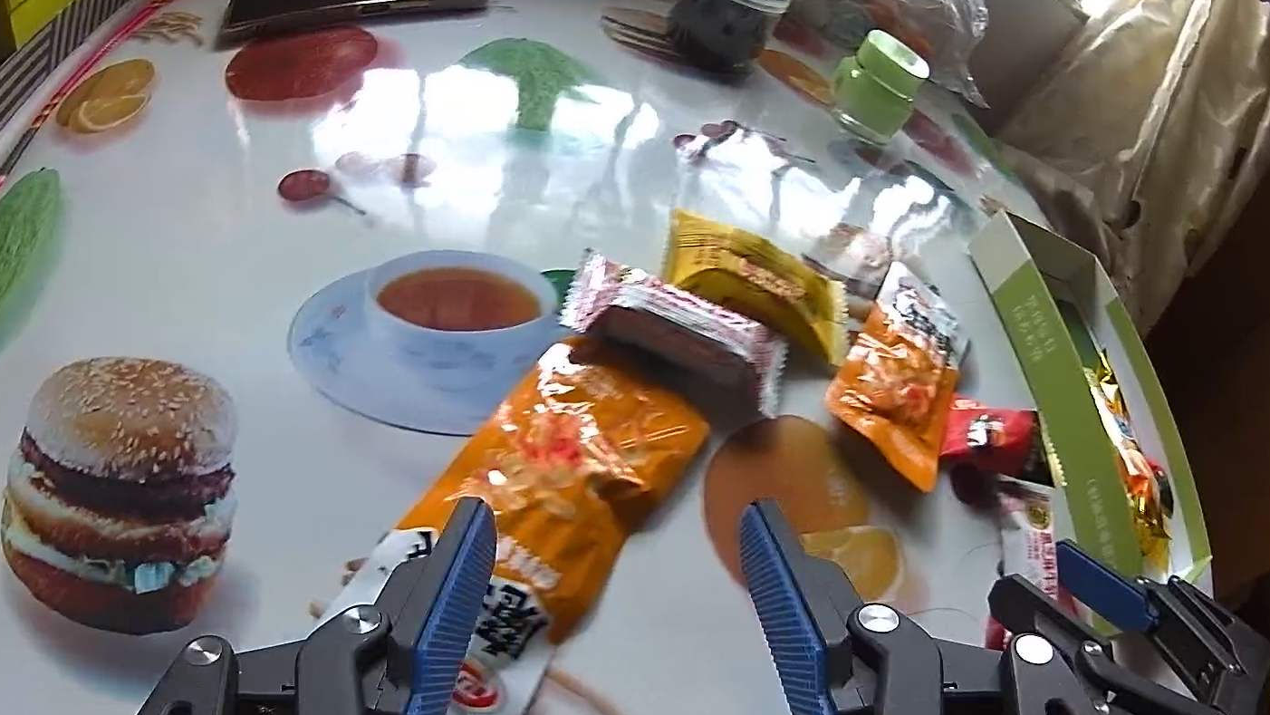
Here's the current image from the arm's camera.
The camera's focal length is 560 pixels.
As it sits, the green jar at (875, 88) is 61 millimetres tall.
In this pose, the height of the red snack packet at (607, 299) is 20 millimetres.
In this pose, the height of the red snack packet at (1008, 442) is 30 millimetres.
